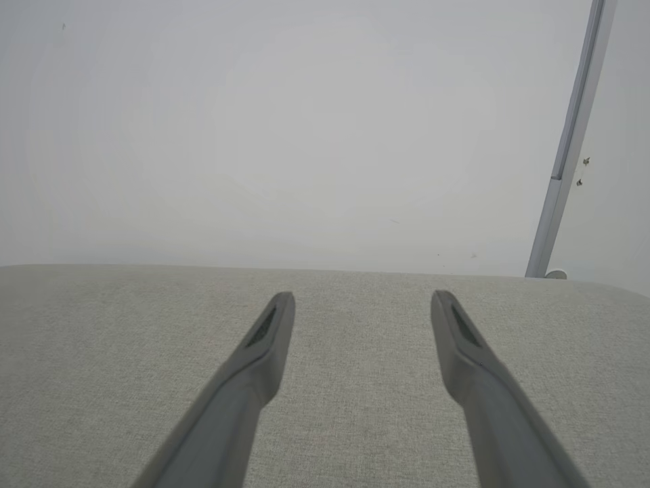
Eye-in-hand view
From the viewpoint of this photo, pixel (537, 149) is 50.6 cm away.
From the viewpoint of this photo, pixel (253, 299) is 40.8 cm away.
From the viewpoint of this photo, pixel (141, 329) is 37.0 cm away.
